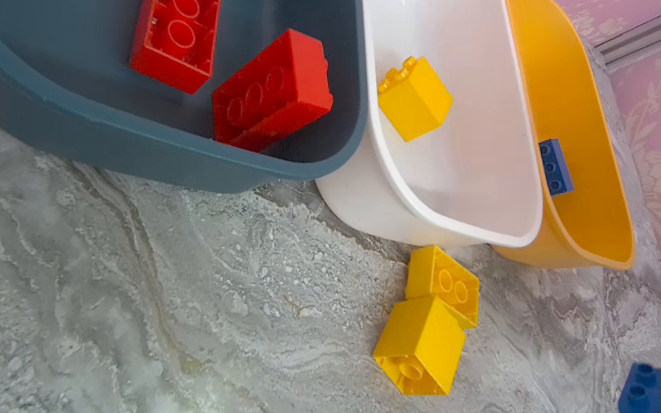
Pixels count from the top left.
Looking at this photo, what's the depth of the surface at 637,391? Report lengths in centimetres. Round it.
Estimated at 26 centimetres.
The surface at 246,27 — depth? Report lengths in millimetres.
Maybe 261 millimetres.
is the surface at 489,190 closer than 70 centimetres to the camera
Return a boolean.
true
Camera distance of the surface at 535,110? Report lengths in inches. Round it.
20 inches.
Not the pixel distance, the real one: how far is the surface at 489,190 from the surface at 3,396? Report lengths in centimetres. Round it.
Somewhere around 30 centimetres.
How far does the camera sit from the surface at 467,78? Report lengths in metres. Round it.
0.37 metres.
